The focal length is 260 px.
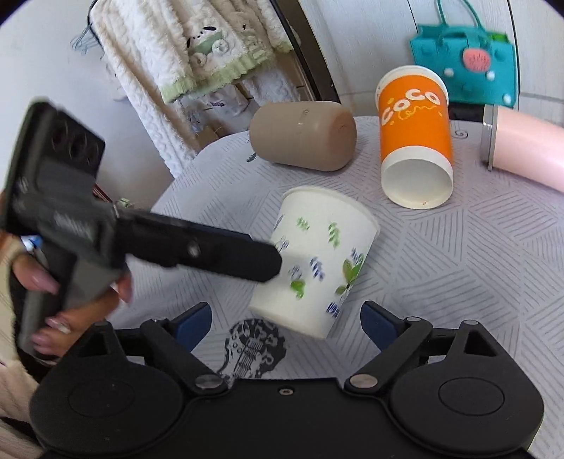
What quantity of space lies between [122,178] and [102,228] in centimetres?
143.5

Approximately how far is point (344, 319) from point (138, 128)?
1.52 m

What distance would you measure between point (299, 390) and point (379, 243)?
161 mm

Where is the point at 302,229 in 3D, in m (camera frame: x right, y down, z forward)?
(0.010, -0.008, 0.138)

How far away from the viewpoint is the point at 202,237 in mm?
101

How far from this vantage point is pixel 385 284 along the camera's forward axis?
173mm

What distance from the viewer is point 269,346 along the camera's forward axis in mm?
179

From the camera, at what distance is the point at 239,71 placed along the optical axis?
2.036 ft

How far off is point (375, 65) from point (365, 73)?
5.2 cm

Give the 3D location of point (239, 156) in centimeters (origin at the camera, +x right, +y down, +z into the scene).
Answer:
(-6.8, -13.7, 38.6)

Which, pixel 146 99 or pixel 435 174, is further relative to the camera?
pixel 146 99

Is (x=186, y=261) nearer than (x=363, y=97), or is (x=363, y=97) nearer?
(x=186, y=261)

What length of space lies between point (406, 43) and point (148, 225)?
3.079 feet

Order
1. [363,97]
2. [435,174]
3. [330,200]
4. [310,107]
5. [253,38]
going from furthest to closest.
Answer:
[363,97] → [253,38] → [310,107] → [435,174] → [330,200]

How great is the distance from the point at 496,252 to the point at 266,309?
169mm

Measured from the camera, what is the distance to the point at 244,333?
0.19m

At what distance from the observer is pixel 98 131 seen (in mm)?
1029

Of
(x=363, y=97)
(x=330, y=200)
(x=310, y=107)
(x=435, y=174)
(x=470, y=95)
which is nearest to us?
(x=330, y=200)

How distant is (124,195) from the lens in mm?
1239

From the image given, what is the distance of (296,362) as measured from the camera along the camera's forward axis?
0.539 feet

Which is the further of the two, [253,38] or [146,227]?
[253,38]

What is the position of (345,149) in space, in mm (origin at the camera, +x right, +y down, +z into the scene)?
(63, -98, 251)

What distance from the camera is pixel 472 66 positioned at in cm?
40.9
